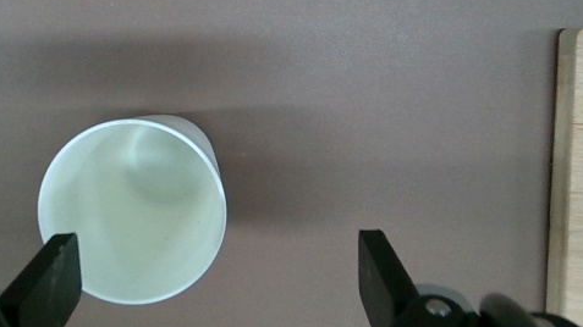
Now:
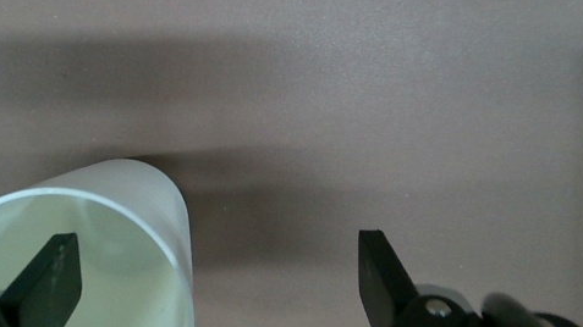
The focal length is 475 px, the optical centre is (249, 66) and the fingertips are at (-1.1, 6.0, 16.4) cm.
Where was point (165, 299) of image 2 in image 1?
[200, 215]
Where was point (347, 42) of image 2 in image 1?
[339, 24]
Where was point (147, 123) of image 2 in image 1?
[182, 88]
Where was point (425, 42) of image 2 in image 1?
[400, 24]
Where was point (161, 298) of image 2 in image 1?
[197, 215]
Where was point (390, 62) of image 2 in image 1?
[372, 41]
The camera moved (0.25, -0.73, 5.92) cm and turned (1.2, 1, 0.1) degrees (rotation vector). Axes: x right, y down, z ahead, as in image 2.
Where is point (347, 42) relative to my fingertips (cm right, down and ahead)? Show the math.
Match in image 1: (339, 24)
Lens distortion: small
Corrected for the turn = (339, 24) rotated by (-1.2, -1, -0.1) degrees = (330, 34)
Parallax in x = 330 - 347 = -17 px
Pixels from centre = 330 - 249 = 81 px
Depth = (focal length * move right - pixels from centre * move ahead) / parallax = (475 * 0.25 - 81 * 5.92) / (-17) = (118.75 - 479.52) / (-17) = -360.77 / (-17) = 21.2 cm
Right of the camera = (x - centre x) * depth / focal length = (347 - 249) * 21.2 / 475 = 4.4 cm
Down from the camera = (y - centre y) * depth / focal length = (42 - 66) * 21.2 / 475 = -1.1 cm
From the fingertips = (right, down, depth) - fingertips = (4.4, -1.1, 21.2) - (-1.1, 6.0, 16.4) = (5.5, -7.1, 4.8) cm
Between the fingers? no
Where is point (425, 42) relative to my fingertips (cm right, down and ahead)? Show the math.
Match in image 1: (400, 24)
Lens distortion: small
Corrected for the turn = (400, 24) rotated by (-1.2, -1, -0.1) degrees = (391, 34)
Parallax in x = 391 - 425 = -34 px
Pixels from centre = 391 - 249 = 142 px
Depth = (focal length * move right - pixels from centre * move ahead) / parallax = (475 * 0.25 - 142 * 5.92) / (-34) = (118.75 - 840.64) / (-34) = -721.89 / (-34) = 21.2 cm
Right of the camera = (x - centre x) * depth / focal length = (425 - 249) * 21.2 / 475 = 7.9 cm
Down from the camera = (y - centre y) * depth / focal length = (42 - 66) * 21.2 / 475 = -1.1 cm
From the fingertips = (right, down, depth) - fingertips = (7.9, -1.1, 21.2) - (-1.1, 6.0, 16.4) = (9.0, -7.1, 4.8) cm
Between the fingers? no
